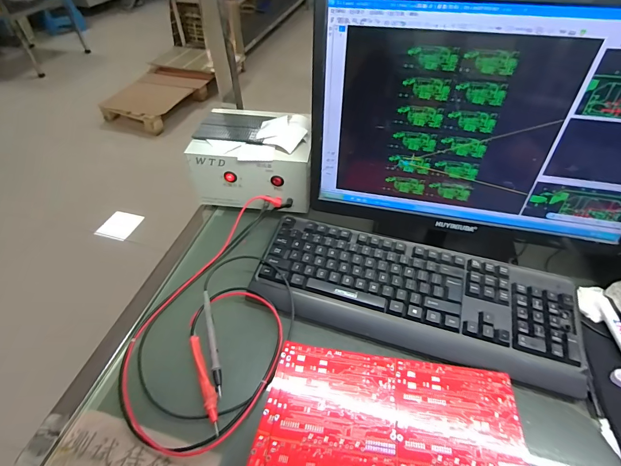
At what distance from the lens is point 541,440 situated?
0.376 m

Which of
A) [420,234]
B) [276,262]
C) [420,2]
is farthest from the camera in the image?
[420,234]

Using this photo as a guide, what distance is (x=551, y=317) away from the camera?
439 millimetres

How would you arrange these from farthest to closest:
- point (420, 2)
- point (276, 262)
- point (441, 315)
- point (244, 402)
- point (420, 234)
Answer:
point (420, 234) > point (276, 262) > point (441, 315) > point (244, 402) > point (420, 2)

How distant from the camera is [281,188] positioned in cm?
57.3

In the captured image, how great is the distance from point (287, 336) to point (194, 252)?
22.5 cm

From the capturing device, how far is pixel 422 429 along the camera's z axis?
1.175 feet

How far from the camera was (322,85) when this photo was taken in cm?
42.6

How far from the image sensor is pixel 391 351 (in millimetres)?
435

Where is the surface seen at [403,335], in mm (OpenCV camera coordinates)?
(121, 133, 442)

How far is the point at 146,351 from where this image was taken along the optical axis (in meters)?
0.442

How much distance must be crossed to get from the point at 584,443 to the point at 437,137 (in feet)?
1.264

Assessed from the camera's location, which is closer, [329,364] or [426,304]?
[329,364]

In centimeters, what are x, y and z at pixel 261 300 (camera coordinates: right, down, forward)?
(-6.8, 9.4, 46.9)

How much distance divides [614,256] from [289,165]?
1.586 ft

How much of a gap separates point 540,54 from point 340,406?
0.753 m

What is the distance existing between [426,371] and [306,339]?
0.154m

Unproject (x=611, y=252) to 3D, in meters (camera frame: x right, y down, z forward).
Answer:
(0.424, 0.027, 0.477)

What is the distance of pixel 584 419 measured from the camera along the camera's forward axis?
15.37 inches

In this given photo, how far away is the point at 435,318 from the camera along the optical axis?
44.2 cm

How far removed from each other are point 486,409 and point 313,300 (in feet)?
0.765

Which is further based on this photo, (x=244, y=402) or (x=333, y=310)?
(x=333, y=310)
